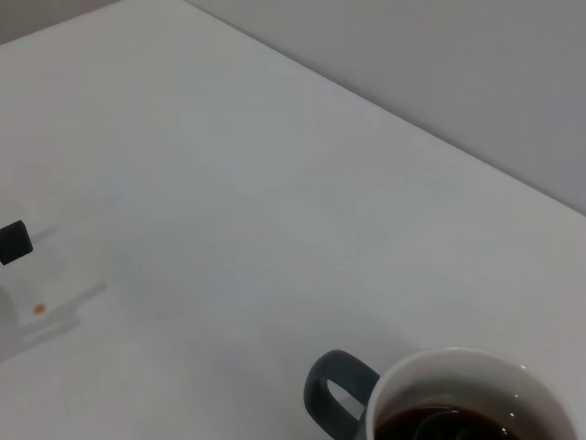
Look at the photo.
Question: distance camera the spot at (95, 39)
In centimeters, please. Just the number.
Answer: 61.2

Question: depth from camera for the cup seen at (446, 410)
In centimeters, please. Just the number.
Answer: 26.3

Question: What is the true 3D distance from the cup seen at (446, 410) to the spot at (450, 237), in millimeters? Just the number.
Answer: 172

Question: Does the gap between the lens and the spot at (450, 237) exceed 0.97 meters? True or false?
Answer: false

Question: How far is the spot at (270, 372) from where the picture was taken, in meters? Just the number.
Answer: 0.346

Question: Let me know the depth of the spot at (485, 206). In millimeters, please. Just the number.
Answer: 436

